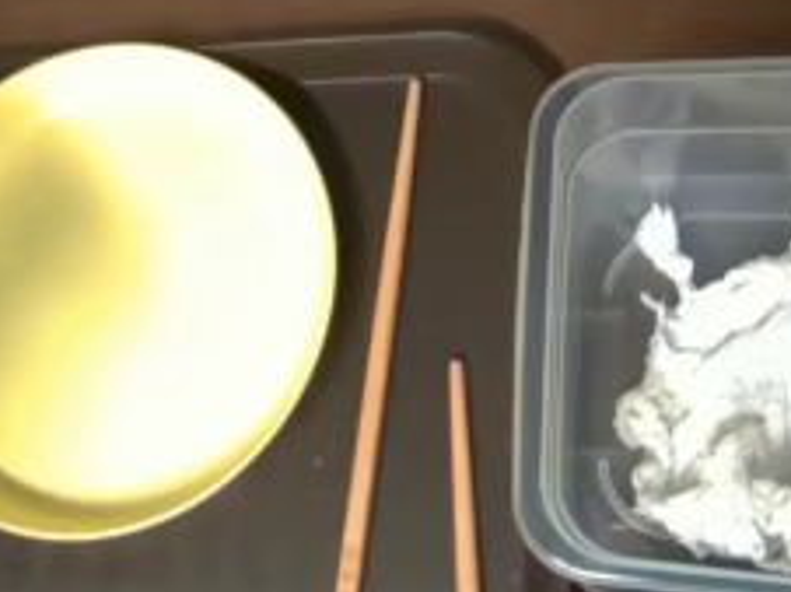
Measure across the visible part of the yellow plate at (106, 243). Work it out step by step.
True size ≈ 18.5 cm
Opposite edges: (101, 47), (101, 534)
Size in pixels = 534 - 47 = 487 px
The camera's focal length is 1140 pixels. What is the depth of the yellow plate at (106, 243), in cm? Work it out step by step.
Depth = focal length × true size / size in pixels = 1140 × 18.5 / 487 = 43.3 cm
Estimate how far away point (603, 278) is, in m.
0.37
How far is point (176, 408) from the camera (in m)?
0.41
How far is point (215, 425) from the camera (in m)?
0.40
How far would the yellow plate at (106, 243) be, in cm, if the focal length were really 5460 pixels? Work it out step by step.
Depth = focal length × true size / size in pixels = 5460 × 18.5 / 487 = 207.4 cm
